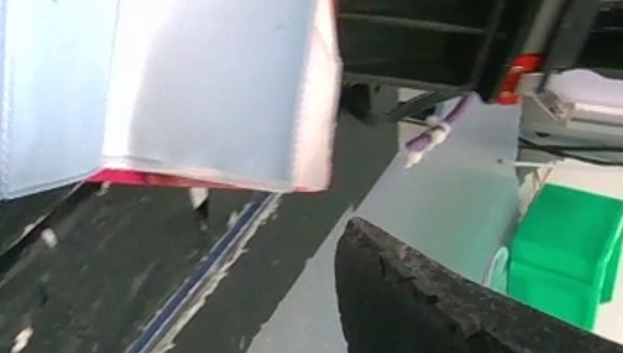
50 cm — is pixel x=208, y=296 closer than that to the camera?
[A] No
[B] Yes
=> B
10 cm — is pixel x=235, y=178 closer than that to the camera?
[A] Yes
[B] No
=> B
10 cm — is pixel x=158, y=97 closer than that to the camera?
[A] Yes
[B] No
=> B
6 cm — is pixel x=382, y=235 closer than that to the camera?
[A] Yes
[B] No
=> B
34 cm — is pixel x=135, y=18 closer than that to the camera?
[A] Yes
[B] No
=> A
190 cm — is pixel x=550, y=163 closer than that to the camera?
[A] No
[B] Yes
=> B
